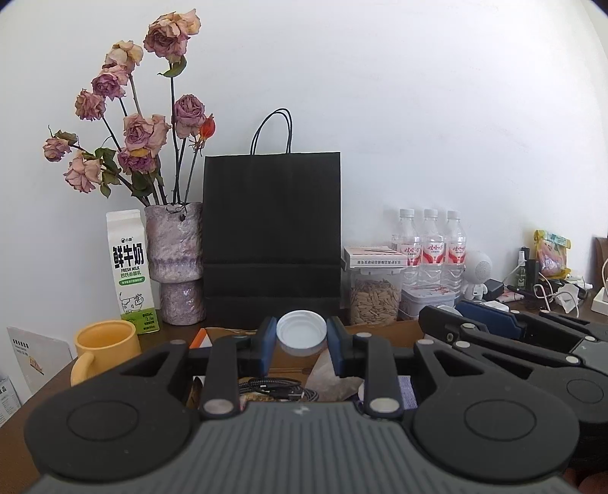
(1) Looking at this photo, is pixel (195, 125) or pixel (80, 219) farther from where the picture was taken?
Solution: I think pixel (80, 219).
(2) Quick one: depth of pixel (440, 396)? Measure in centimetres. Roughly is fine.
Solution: That's 6 cm.
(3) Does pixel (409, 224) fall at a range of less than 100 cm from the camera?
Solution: Yes.
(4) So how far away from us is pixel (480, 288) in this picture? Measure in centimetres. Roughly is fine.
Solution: The camera is 60 cm from pixel (480, 288).
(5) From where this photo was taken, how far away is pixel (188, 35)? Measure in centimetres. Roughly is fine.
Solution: About 29 cm.
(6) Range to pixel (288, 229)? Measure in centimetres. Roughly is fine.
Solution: About 50 cm from the camera.
